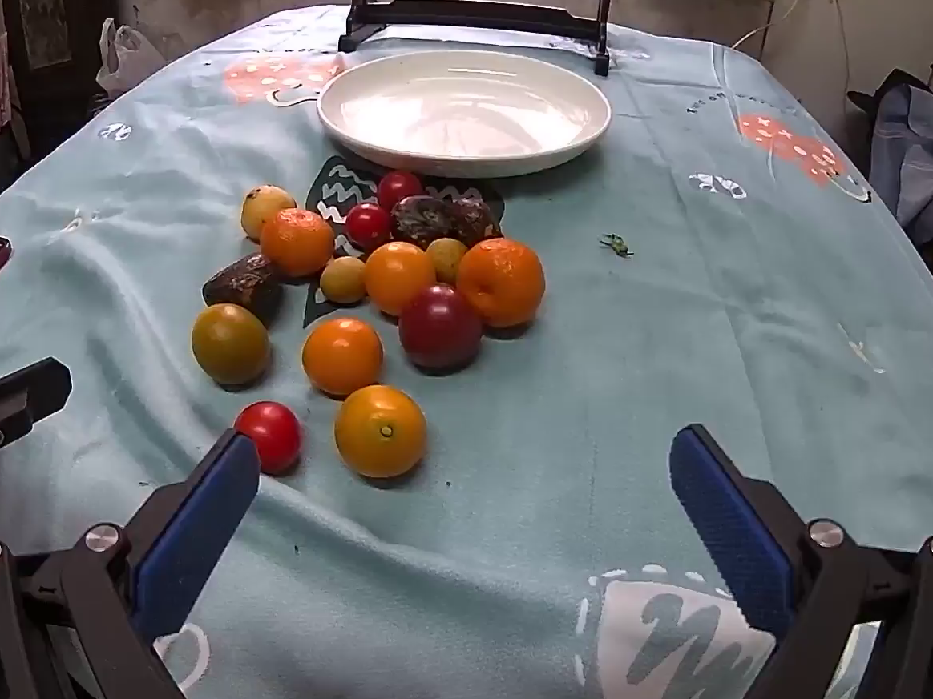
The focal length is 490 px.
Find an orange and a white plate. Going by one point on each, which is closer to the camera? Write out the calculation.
Orange: pixel (502, 275), depth ≈ 23.7 cm
White plate: pixel (440, 113), depth ≈ 43.6 cm
Comparison: 23.7 < 43.6
Closer: orange
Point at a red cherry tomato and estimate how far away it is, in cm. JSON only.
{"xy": [266, 423], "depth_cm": 18.5}
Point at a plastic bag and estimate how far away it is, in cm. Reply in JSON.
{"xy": [128, 58], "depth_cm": 96.7}
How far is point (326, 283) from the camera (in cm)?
26.0
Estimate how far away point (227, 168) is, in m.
0.37
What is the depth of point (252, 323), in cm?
21.9
